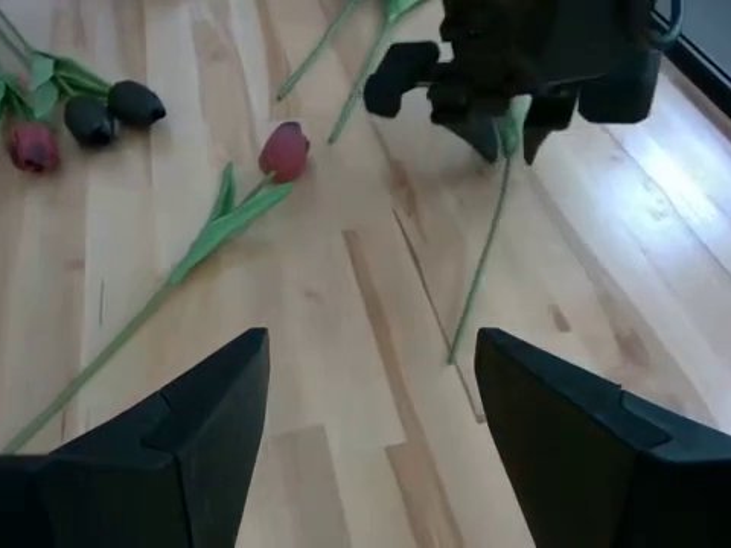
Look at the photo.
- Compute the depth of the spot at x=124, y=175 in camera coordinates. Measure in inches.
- 14.7 inches from the camera.
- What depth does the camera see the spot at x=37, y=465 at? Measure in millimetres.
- About 34 millimetres from the camera.
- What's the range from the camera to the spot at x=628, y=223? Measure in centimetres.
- 40.2 centimetres, roughly.
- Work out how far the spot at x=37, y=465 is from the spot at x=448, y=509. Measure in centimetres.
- 26.7 centimetres or so.
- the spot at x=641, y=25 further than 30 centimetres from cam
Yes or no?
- No
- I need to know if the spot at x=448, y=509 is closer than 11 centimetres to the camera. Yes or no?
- No
